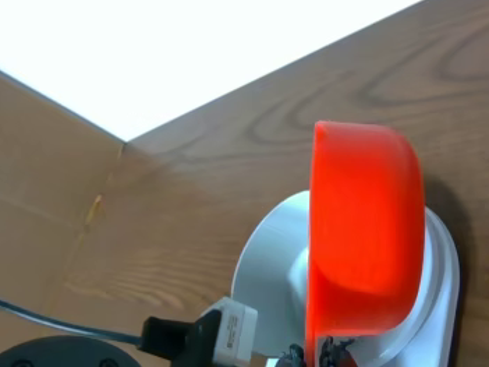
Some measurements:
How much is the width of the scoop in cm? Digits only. 2.5
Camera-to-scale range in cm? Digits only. 28.2
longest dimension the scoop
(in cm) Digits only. 4.7
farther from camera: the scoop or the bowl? bowl
